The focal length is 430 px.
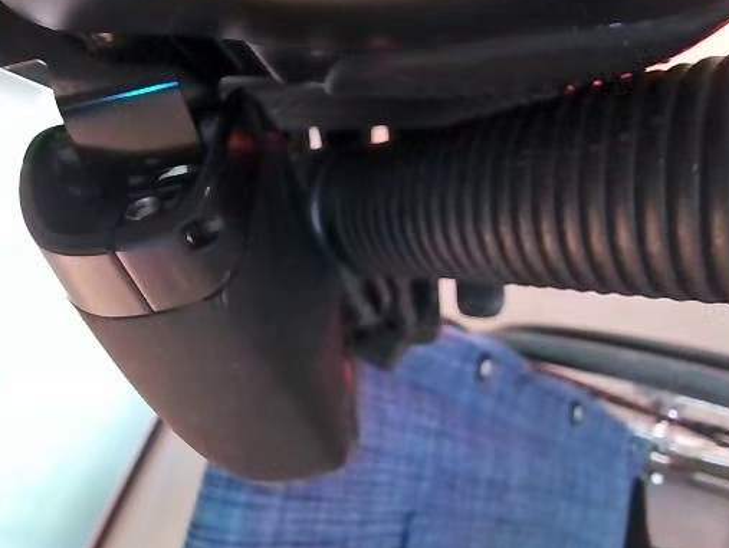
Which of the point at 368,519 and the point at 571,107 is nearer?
the point at 571,107

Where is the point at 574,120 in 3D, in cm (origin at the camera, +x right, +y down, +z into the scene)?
(2.9, -2.2, 6.1)

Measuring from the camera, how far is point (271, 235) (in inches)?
2.83

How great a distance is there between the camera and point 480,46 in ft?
0.172

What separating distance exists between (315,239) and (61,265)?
0.042 meters

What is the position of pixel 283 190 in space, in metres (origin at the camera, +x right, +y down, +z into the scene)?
(-0.015, -0.015, 0.077)

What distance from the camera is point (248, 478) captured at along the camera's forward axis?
0.313ft

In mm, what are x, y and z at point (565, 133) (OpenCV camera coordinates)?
(28, -20, 62)

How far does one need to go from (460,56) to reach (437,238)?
29 millimetres

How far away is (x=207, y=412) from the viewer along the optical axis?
0.081 meters

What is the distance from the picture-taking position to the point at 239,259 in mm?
65

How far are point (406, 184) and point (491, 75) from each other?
0.080ft

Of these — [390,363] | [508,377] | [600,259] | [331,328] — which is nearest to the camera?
[600,259]

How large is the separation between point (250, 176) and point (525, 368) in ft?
0.761

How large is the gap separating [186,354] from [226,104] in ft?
0.133

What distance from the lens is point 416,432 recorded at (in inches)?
7.39

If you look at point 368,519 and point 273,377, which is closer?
point 273,377

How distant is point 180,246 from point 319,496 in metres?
0.131

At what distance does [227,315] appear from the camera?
0.220 ft

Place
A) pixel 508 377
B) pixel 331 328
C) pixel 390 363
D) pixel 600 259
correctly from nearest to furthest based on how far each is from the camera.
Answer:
1. pixel 600 259
2. pixel 331 328
3. pixel 390 363
4. pixel 508 377

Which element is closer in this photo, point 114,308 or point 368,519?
point 114,308

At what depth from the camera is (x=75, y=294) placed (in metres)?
0.063

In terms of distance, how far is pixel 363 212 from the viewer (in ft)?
0.271
